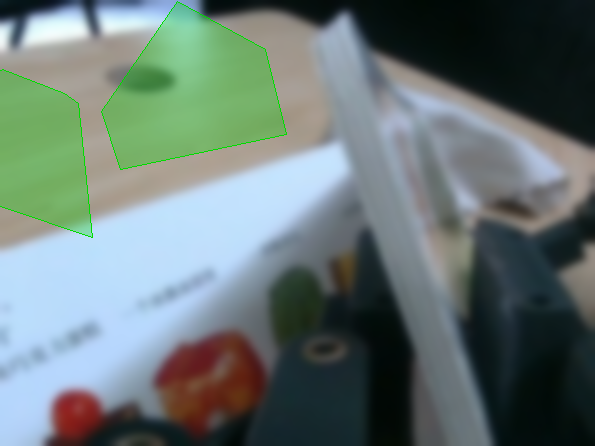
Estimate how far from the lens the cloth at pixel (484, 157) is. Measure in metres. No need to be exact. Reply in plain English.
Around 0.35 m.
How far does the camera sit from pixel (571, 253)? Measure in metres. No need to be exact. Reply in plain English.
Around 0.23 m.
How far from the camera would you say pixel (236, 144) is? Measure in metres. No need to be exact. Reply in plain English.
Close to 0.38 m.
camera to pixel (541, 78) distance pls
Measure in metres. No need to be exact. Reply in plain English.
1.21 m from the camera.
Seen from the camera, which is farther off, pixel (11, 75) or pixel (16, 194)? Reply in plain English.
pixel (11, 75)
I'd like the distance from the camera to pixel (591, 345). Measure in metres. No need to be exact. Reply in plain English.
It's 0.06 m away.
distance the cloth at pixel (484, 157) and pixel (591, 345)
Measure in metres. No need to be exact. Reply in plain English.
roughly 0.30 m
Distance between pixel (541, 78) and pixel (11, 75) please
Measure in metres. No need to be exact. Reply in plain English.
~1.13 m
